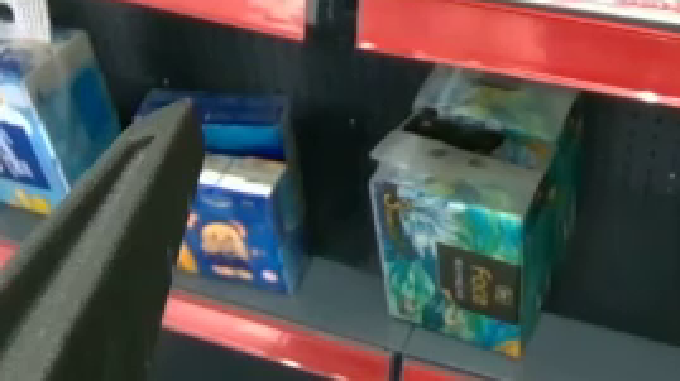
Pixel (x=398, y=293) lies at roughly 28.1 in from the camera.
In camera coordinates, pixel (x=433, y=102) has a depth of 26.7 in.
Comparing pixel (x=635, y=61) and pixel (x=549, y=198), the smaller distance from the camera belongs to pixel (x=635, y=61).
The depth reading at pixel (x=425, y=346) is 28.2 in.
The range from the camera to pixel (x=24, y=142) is 31.3 in.
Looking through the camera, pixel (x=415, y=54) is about 18.5 in away.
